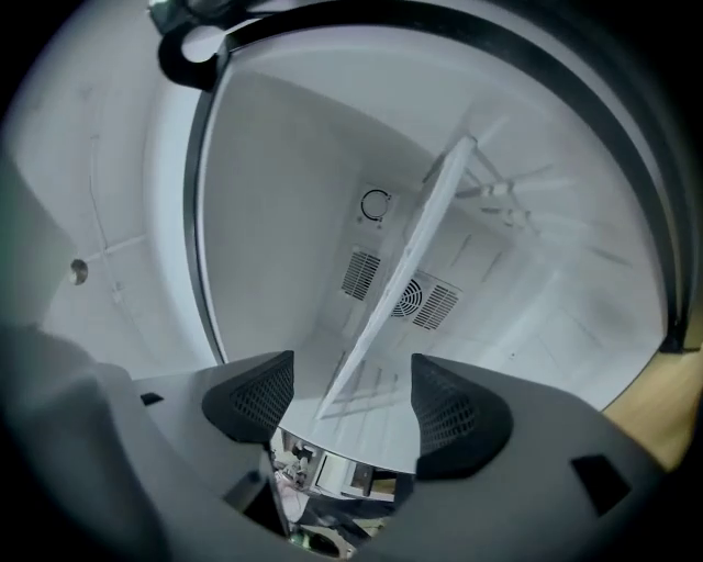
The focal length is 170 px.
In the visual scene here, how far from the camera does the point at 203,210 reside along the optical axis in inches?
2.63

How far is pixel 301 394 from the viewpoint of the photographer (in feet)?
0.796

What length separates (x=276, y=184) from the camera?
11.0cm

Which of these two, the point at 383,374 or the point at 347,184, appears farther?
the point at 383,374

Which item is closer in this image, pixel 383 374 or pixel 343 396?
pixel 343 396

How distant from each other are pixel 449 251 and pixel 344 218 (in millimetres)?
164

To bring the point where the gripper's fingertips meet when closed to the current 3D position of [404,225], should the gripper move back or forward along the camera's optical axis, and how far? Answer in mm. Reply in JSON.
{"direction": "forward", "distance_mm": 119}

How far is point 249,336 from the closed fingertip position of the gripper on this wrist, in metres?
0.110

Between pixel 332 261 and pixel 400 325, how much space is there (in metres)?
0.168

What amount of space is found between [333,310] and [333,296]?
0.030 metres

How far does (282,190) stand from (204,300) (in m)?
0.103

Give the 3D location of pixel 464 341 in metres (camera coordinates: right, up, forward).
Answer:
(0.211, -0.121, 0.267)

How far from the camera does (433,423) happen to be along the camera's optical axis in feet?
0.205

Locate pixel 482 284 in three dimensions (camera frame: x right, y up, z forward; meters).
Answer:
(0.205, -0.011, 0.222)

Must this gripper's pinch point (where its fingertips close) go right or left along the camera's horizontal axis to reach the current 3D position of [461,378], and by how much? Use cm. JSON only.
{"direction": "right", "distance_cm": 5.1}

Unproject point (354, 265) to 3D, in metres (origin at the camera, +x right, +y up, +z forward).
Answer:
(0.004, 0.021, 0.273)

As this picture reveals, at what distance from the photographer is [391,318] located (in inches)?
11.42

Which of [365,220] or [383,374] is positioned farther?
[383,374]

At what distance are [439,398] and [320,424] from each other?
0.245m

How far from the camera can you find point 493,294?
221mm

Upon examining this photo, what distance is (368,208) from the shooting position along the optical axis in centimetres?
23.0

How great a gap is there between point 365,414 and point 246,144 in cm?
36.2

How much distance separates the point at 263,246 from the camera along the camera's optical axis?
12.7cm

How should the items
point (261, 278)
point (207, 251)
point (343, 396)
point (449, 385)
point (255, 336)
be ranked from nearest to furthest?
point (449, 385) → point (207, 251) → point (261, 278) → point (255, 336) → point (343, 396)

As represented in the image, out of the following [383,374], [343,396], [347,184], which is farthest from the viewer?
[383,374]

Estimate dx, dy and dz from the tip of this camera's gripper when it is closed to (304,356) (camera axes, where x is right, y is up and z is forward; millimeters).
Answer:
(-85, -100, 193)

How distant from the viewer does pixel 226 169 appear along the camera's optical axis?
69 millimetres
